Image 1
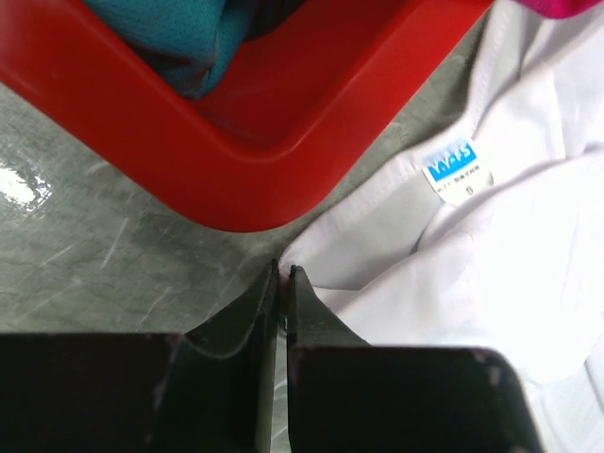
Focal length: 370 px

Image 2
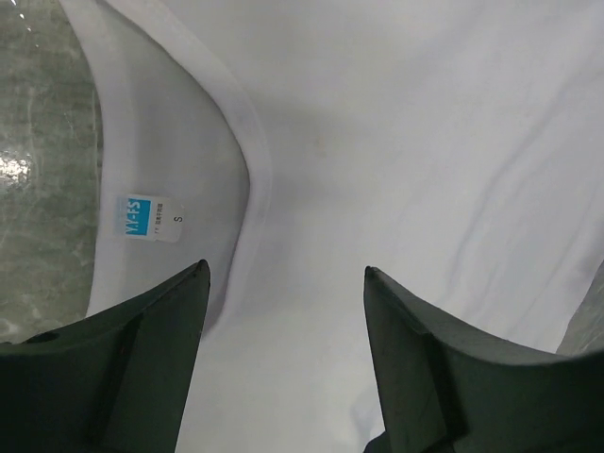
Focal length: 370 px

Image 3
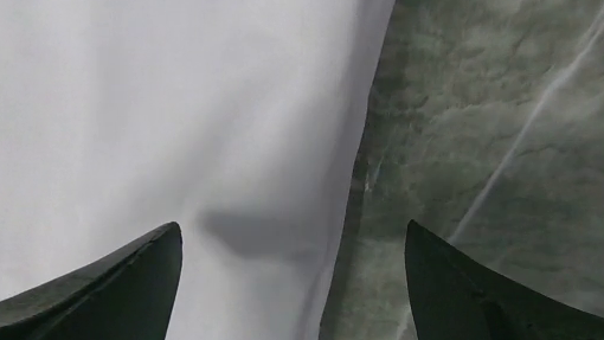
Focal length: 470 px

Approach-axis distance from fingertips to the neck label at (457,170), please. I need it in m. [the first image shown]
0.055m
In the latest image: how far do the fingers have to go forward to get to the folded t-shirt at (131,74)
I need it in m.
0.041m
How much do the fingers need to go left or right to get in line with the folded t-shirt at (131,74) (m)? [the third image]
0.052m to the left
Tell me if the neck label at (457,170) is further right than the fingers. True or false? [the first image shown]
True
